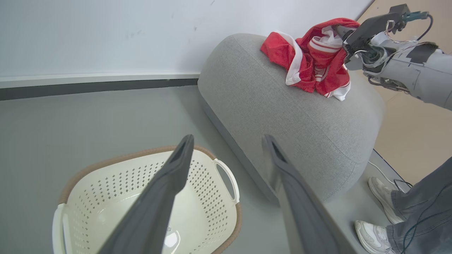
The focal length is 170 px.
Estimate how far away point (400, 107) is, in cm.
115.7
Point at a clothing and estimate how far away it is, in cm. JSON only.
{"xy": [310, 60], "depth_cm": 42.5}
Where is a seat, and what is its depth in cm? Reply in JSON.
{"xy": [265, 106], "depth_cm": 44.7}
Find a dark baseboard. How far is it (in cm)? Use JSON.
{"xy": [88, 88], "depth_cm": 50.4}
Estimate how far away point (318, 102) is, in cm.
42.8
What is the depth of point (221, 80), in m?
0.517
